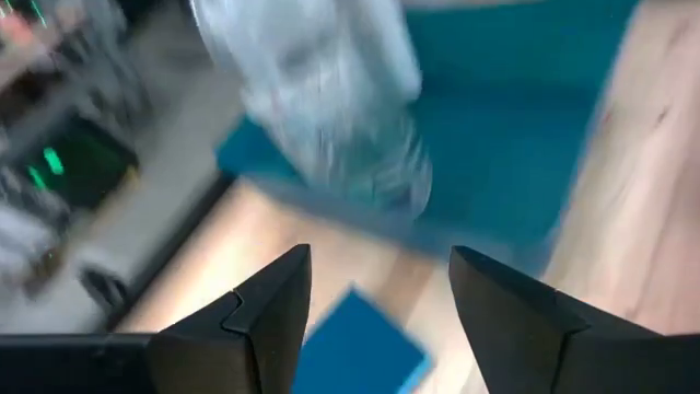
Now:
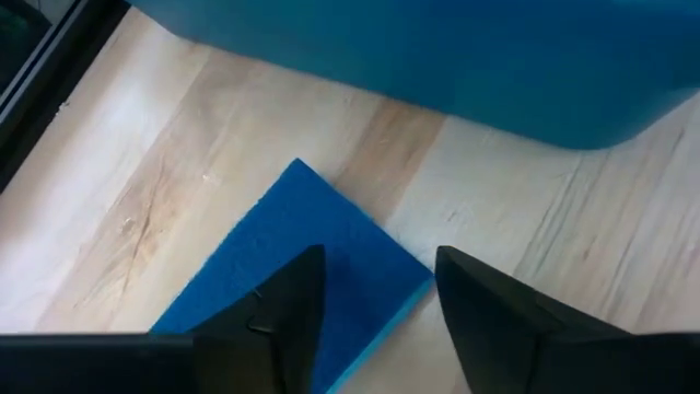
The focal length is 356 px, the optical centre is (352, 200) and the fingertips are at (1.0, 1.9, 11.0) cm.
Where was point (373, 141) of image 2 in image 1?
[396, 276]
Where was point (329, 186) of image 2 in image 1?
[371, 306]
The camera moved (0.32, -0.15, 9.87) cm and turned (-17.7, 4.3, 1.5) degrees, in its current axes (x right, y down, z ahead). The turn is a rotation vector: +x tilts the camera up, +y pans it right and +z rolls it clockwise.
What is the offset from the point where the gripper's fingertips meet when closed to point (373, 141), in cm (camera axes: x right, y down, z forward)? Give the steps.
In image 1: (396, 276)
Lens distortion: small
Without the rotation = (396, 276) rotated by (17.7, -4.3, -1.5) degrees = (369, 164)
Parallax in y = 164 - 141 = 23 px
Pixels from centre = 164 - 200 = -36 px
Depth = (focal length * move down - pixels from centre * move ahead) / parallax = (356 * (-0.15) - (-36) * 9.87) / 23 = (-53.4 - (-355.32)) / 23 = 301.92 / 23 = 13.1 cm
Right of the camera = (x - centre x) * depth / focal length = (373 - 352) * 13.1 / 356 = 0.8 cm
Down from the camera = (y - centre y) * depth / focal length = (141 - 200) * 13.1 / 356 = -2.2 cm
Offset = (right, down, depth) - fingertips = (0.8, -2.2, 13.1) - (1.0, 1.9, 11.0) = (-0.2, -4.1, 2.1) cm
Would closing now pinch that exact spot? no
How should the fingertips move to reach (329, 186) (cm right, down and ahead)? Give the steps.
In image 1: (371, 306)
Lens distortion: small
Without the rotation = (371, 306) rotated by (17.7, -4.3, -1.5) degrees = (345, 193)
Parallax in x = 345 - 329 = 16 px
Pixels from centre = 345 - 352 = -7 px
Depth = (focal length * move right - pixels from centre * move ahead) / parallax = (356 * 0.32 - (-7) * 9.87) / 16 = (113.92 - (-69.09)) / 16 = 183.01 / 16 = 11.4 cm
Right of the camera = (x - centre x) * depth / focal length = (329 - 352) * 11.4 / 356 = -0.7 cm
Down from the camera = (y - centre y) * depth / focal length = (186 - 200) * 11.4 / 356 = -0.4 cm
Offset = (right, down, depth) - fingertips = (-0.7, -0.4, 11.4) - (1.0, 1.9, 11.0) = (-1.7, -2.3, 0.4) cm
Would closing now pinch that exact spot? no
